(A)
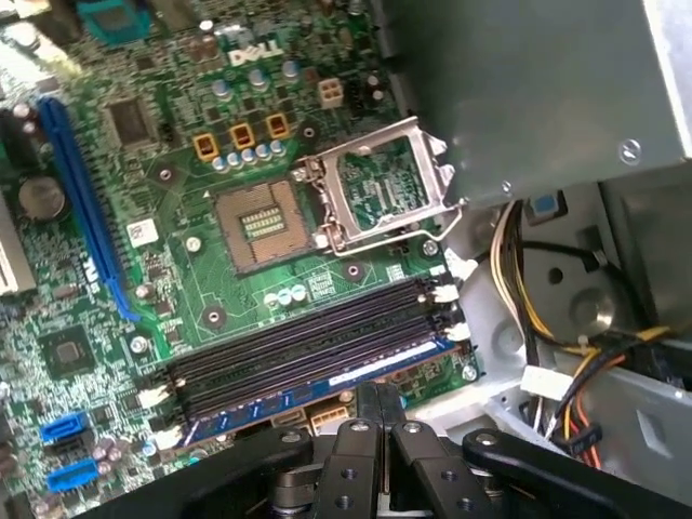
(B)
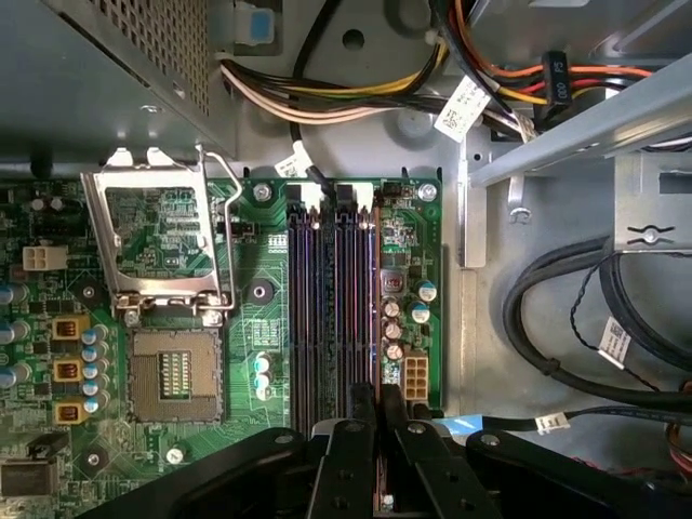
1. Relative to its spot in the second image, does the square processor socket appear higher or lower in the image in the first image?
Higher
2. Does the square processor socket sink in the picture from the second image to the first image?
No
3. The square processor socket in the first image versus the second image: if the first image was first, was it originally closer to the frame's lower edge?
No
